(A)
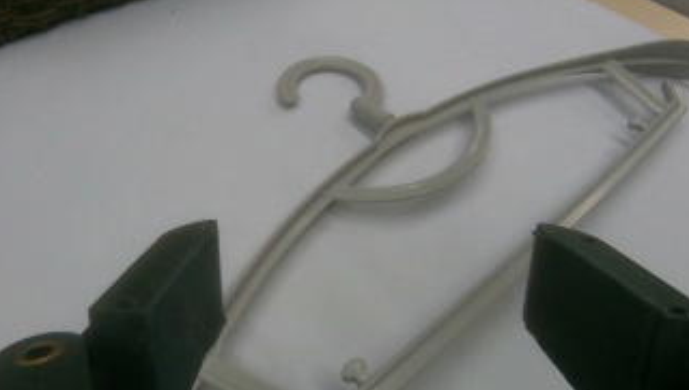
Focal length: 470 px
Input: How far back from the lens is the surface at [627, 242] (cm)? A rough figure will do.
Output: 24 centimetres
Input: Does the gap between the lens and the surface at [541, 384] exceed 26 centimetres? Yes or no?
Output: No
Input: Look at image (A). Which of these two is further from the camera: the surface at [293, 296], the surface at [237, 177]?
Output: The surface at [237, 177]
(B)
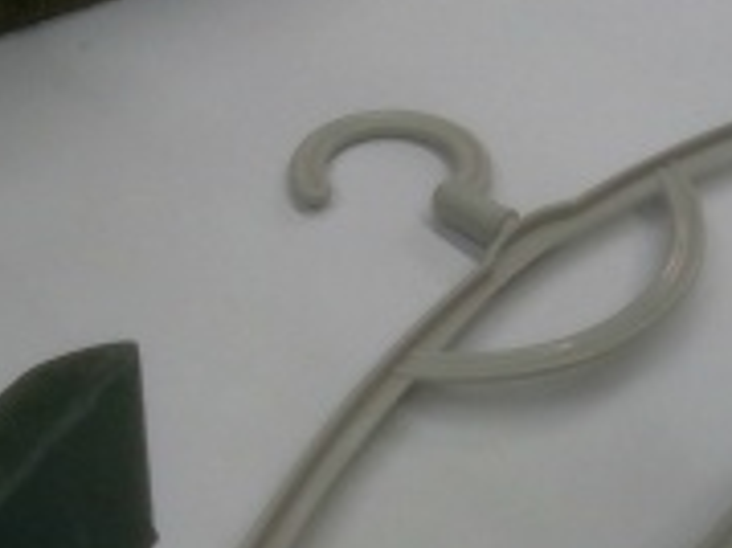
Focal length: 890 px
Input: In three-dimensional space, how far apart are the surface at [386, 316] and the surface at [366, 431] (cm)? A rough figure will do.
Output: 4 centimetres
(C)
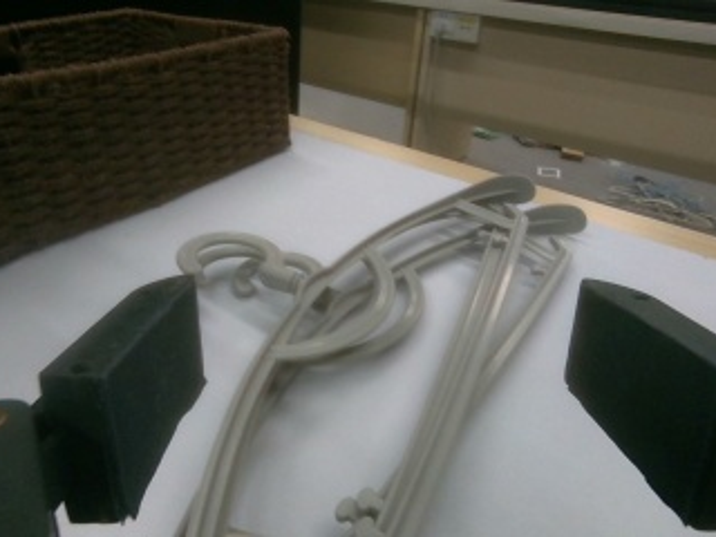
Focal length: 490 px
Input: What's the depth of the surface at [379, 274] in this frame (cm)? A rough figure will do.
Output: 31 centimetres
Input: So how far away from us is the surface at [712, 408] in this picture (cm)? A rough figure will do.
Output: 7 centimetres
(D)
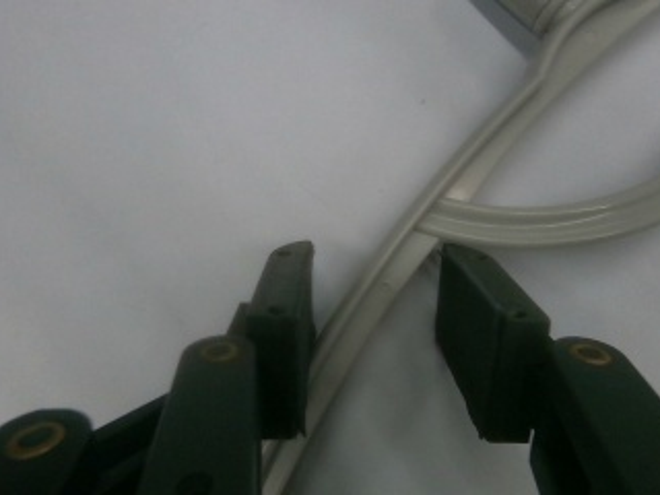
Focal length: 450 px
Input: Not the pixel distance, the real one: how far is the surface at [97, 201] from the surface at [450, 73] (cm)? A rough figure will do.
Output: 10 centimetres
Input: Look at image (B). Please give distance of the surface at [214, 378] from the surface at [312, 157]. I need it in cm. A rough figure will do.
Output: 9 centimetres
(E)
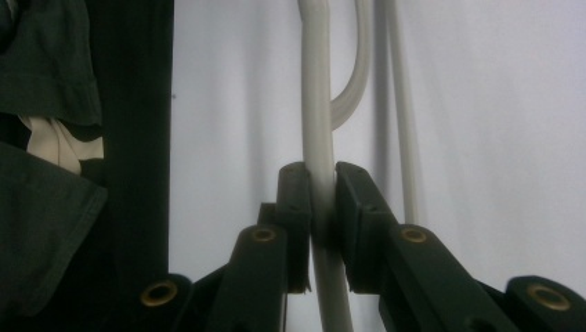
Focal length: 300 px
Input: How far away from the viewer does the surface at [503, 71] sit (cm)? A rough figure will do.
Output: 21 centimetres
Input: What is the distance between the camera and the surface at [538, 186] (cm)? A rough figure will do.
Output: 19 centimetres
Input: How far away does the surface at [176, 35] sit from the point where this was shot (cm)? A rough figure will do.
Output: 22 centimetres
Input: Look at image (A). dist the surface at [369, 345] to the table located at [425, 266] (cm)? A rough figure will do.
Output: 5 centimetres
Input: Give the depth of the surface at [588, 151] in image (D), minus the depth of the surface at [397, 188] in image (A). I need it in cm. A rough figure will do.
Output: -13 centimetres
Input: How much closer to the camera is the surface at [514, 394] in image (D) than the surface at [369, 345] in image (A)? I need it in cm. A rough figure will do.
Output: 13 centimetres
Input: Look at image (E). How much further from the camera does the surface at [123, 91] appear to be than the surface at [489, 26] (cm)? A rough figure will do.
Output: 5 centimetres
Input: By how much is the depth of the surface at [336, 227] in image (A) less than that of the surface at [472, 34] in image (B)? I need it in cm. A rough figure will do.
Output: 13 centimetres
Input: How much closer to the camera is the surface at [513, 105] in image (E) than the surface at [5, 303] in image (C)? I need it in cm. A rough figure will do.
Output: 10 centimetres
